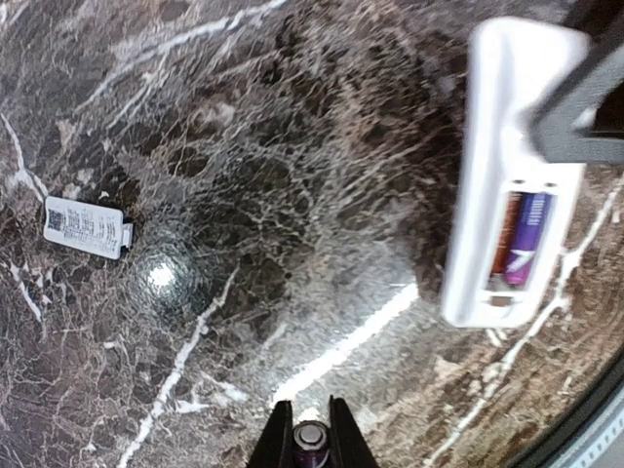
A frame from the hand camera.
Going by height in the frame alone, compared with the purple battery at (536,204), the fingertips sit lower.
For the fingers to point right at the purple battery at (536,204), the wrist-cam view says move up.
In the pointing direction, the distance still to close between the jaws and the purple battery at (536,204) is 0.038 metres.
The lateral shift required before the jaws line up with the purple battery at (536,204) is 0.085 metres to the right.
